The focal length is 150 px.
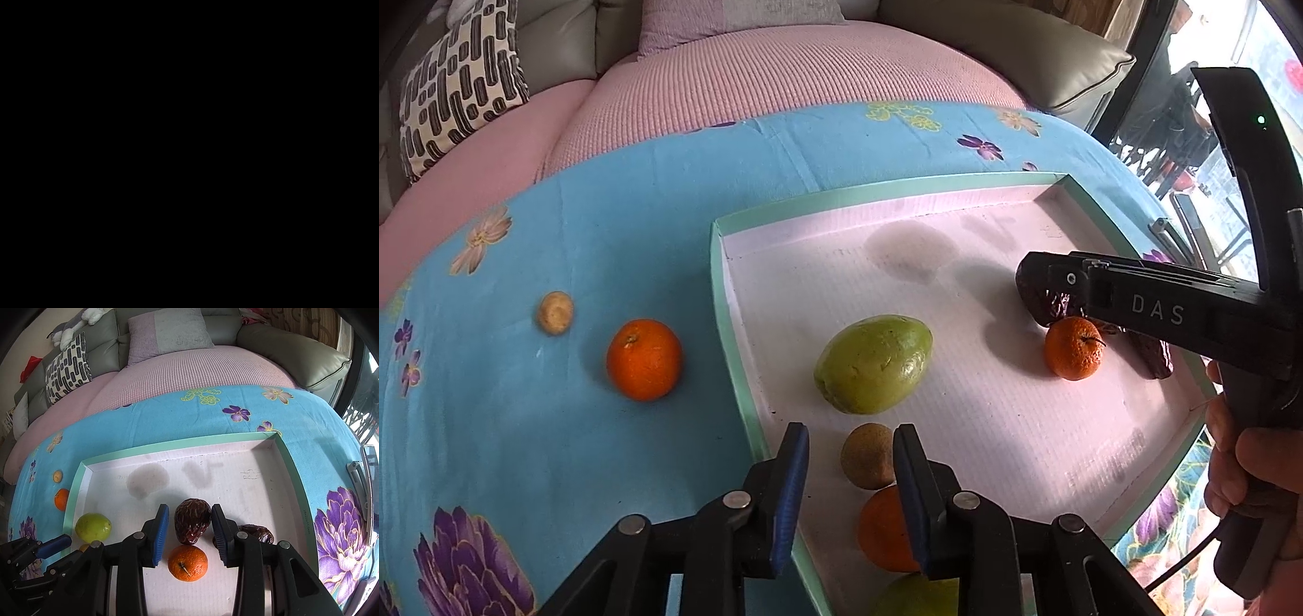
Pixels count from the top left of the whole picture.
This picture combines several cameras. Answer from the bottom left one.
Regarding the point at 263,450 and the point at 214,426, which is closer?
the point at 263,450

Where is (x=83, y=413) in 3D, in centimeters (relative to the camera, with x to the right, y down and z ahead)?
(-40.7, -22.2, 41.8)

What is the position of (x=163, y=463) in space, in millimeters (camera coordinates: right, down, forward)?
(-34, -10, 192)

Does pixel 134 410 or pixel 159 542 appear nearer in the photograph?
pixel 159 542

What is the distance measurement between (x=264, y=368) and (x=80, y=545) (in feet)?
1.975

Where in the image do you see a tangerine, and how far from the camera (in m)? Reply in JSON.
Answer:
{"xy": [187, 563], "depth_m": 0.102}

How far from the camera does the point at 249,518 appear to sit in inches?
5.49

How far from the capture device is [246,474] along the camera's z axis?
0.542 ft

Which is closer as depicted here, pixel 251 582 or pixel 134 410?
pixel 251 582

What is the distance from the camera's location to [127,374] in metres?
0.429

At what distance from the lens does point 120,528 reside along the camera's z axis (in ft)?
0.504

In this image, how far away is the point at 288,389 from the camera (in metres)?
0.257

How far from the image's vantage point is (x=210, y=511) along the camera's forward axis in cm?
12.6

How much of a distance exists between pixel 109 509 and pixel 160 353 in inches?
25.75

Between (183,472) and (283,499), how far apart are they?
128 mm

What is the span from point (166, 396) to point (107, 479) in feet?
0.678

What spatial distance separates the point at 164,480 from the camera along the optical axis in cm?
17.9

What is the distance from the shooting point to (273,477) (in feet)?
0.514

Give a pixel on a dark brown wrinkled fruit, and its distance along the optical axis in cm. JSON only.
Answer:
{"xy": [191, 521], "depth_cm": 11.7}
